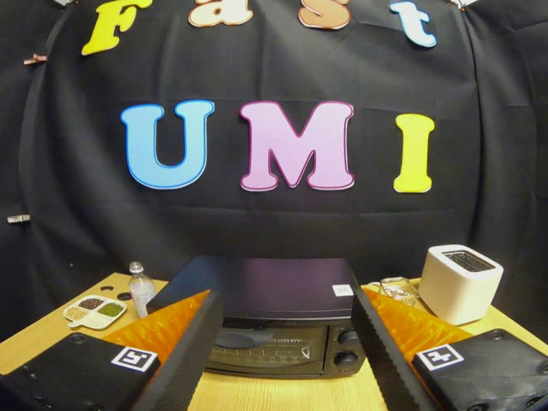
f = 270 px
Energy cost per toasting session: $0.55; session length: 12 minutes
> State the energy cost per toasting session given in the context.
$0.55
> Where along the depth axis is the point at (182, 213), counting from the camera?
about 82.3 centimeters
> Check if the white pop-up toaster at pixel (460, 281) is closer to camera than the black toaster oven at pixel (278, 322). Write 1 for yes and 0 for no.
0
> distance camera the point at (119, 177)
about 78.8 centimeters
> Which has the larger distance to the camera, the point at (274, 191) or the point at (148, 321)?
the point at (274, 191)
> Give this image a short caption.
Gripper facing a toaster oven
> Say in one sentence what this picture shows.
A black toaster oven and a white toaster sit on a wooden surface in front of a black cloth with colourful letters, with a gripper's jaws in the foreground.
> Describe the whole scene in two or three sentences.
A black toaster oven stands on a light wooden surface, with a small bottle and a pale sectioned dish on the left and a white toaster on the right. Behind them hangs a black cloth with colourful letters, including a large "UMI". Two gripper jaws with orange inner parts and black-and-white square markers reach in from the bottom.
